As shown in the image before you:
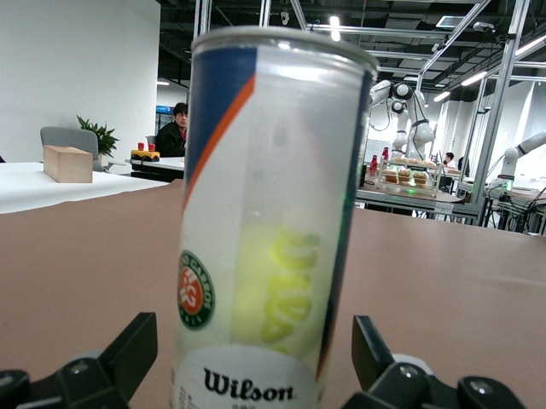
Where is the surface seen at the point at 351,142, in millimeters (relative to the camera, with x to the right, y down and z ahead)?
(25, -21, 108)

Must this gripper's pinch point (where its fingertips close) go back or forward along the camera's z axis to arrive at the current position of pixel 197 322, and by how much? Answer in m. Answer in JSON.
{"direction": "back", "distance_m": 0.048}

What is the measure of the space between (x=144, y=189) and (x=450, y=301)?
830mm

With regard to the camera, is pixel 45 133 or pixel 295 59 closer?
pixel 295 59

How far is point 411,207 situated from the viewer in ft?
5.348

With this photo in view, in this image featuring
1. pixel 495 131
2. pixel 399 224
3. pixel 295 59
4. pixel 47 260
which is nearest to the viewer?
pixel 295 59

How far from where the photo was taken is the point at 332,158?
10.4cm

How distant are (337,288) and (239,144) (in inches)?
2.50

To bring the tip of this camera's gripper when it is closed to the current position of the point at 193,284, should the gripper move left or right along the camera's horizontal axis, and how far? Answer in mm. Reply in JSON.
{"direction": "left", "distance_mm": 18}

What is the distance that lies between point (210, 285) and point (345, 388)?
190 mm

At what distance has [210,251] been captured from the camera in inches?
4.27

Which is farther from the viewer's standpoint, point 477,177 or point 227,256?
point 477,177

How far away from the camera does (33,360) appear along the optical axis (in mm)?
239

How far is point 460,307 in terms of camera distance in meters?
0.413

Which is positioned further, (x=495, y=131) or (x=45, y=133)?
(x=45, y=133)

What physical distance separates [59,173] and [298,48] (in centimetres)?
108.5

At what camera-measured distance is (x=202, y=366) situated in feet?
0.385

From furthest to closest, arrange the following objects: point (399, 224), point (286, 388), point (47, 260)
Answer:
point (399, 224) → point (47, 260) → point (286, 388)

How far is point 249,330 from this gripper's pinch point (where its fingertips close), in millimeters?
59

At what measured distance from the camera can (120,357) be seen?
116 millimetres

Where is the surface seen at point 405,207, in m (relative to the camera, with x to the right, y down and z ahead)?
(0.646, -0.004, 1.640)

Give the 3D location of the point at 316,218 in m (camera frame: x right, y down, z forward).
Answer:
(0.013, 0.003, 0.107)

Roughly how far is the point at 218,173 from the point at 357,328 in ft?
0.294

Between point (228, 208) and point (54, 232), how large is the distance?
0.532 metres

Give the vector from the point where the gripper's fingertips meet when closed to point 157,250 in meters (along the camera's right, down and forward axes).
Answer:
(-0.164, 0.001, 0.323)

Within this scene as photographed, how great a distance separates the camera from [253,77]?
95mm

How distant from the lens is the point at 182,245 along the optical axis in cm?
12.0
